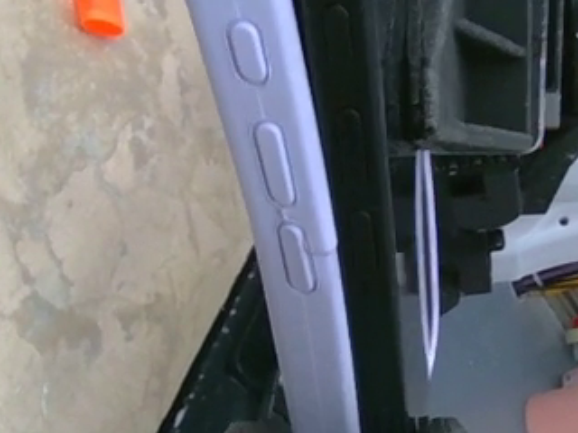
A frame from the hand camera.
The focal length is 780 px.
Operator: the depth at the point at 369,379? Use cm.
Robot: Approximately 11.5 cm
Operator: camera to the phone case at 235,98 distance pls
Use cm.
Robot: Approximately 9.7 cm
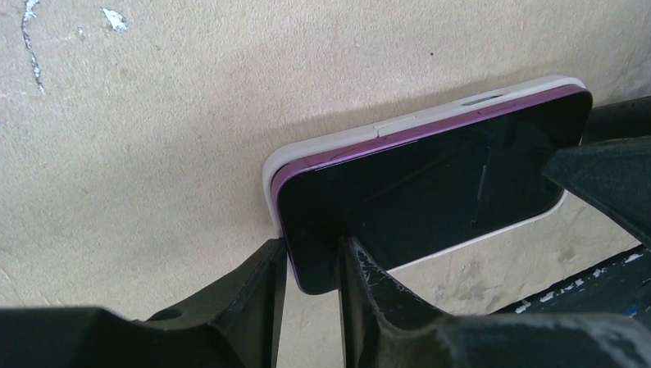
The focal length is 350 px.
Operator: the depth at the phone case at 406,126? Use cm.
Robot: Approximately 14.2 cm
Operator: camera to the point at 162,293 distance pls
Use cm.
Robot: Approximately 16.3 cm
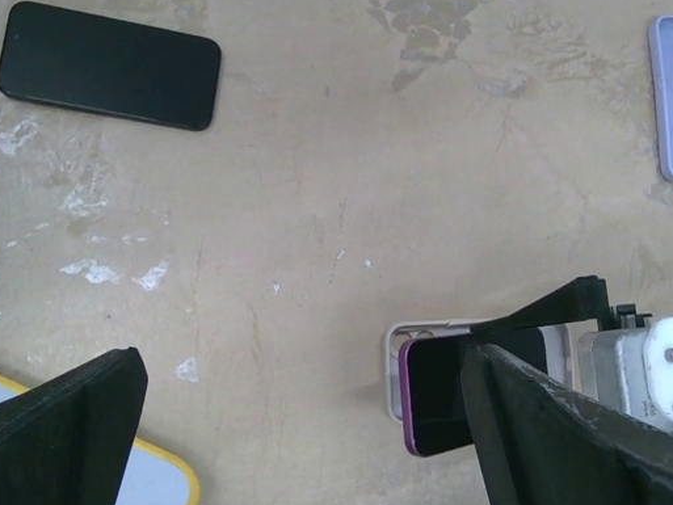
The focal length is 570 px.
Operator: the depth at the phone at 433,396? Use cm.
Robot: Approximately 33.1 cm
Operator: camera to the point at 346,337 distance pls
Use cm.
Robot: Approximately 41.6 cm
